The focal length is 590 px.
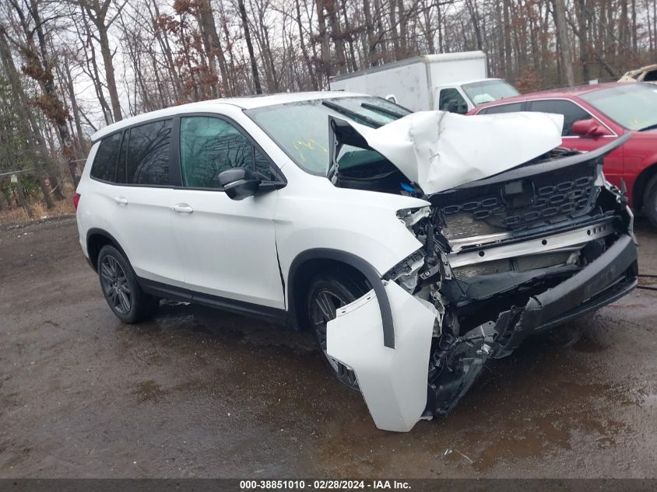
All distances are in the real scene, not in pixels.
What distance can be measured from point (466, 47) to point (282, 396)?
1528 inches

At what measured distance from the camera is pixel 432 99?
47.5 ft

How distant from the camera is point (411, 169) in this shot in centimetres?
336

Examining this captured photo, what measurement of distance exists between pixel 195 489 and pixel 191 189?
2.26 metres

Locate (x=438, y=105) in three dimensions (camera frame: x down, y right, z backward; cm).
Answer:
(-337, 264, -1412)

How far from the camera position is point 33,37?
22133 millimetres

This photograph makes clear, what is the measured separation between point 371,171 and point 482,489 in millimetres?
1963

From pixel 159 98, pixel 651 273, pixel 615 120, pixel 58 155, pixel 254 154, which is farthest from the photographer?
pixel 159 98

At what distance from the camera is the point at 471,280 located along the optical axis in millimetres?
3320

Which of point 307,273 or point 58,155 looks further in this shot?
point 58,155

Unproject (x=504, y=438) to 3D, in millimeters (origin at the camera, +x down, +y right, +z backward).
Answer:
(1023, 931, -3126)

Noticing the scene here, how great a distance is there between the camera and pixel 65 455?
364 centimetres

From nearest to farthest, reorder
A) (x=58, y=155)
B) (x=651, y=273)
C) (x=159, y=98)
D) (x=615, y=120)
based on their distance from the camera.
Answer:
(x=651, y=273) < (x=615, y=120) < (x=58, y=155) < (x=159, y=98)

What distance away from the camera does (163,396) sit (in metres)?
4.26

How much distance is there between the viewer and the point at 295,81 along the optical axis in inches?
1243

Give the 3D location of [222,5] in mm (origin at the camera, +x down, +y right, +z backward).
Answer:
(-10686, -4720, -26206)

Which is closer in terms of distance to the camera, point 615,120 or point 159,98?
point 615,120

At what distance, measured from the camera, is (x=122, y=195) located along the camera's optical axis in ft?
17.3

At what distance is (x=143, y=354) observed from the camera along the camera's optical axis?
5.09m

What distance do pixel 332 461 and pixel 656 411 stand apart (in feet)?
5.77

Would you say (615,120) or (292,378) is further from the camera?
(615,120)

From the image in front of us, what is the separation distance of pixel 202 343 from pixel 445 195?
2.77 meters

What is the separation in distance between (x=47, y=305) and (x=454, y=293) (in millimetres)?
5556
